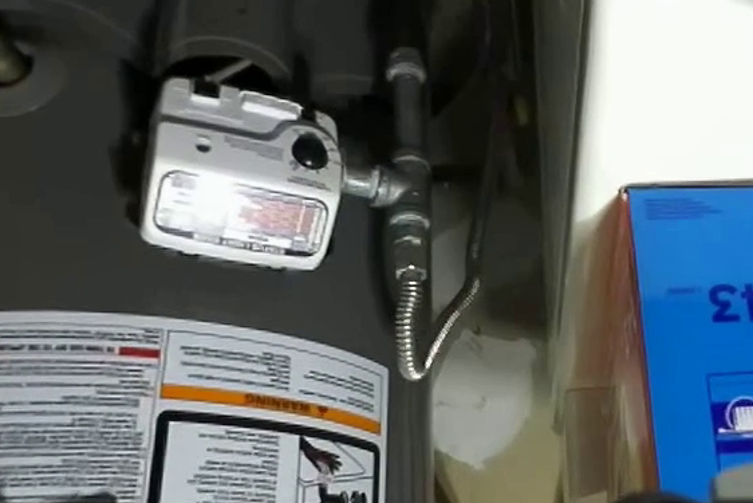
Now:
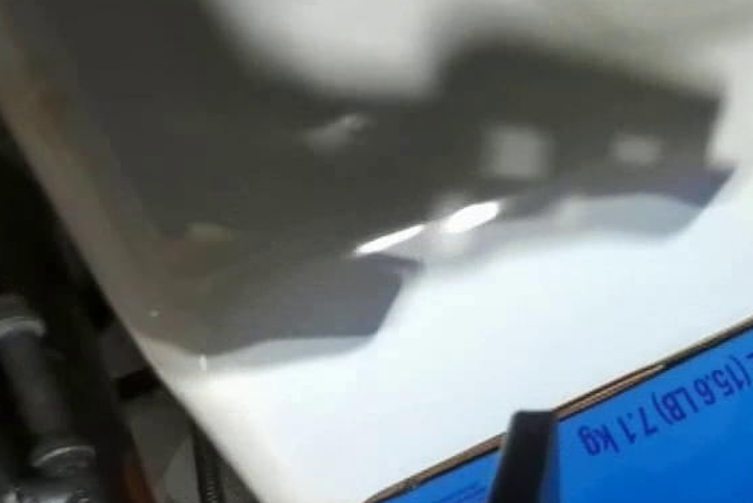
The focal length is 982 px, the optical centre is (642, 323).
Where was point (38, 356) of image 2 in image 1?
[416, 94]
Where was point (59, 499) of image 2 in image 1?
[401, 187]
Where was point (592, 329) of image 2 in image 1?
out of view
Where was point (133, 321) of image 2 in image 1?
out of view
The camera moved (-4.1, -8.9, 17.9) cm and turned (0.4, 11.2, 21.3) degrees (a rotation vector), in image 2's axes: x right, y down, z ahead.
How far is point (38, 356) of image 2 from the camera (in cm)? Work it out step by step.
Match in image 1: (416, 94)
Lens distortion: small
Without the rotation = (416, 94) rotated by (-0.4, -11.2, -21.3) degrees = (132, 226)
Shift in y = 226 - 356 = -130 px
Pixels from centre = 226 - 323 = -97 px
Depth = (focal length × move down - pixels from centre × move ahead) / shift = (982 × (-8.9) - (-97) × 17.9) / (-130) = (-8739.8 - (-1736.3)) / (-130) = -7003.5 / (-130) = 53.9 cm
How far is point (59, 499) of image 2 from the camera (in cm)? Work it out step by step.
Match in image 1: (401, 187)
Lens distortion: small
Without the rotation = (401, 187) rotated by (-0.4, -11.2, -21.3) degrees = (154, 325)
Shift in y = 325 - 499 = -174 px
Pixels from centre = 325 - 323 = 2 px
Depth = (focal length × move down - pixels from centre × move ahead) / shift = (982 × (-8.9) - 2 × 17.9) / (-174) = (-8739.8 - 35.8) / (-174) = -8775.6 / (-174) = 50.4 cm
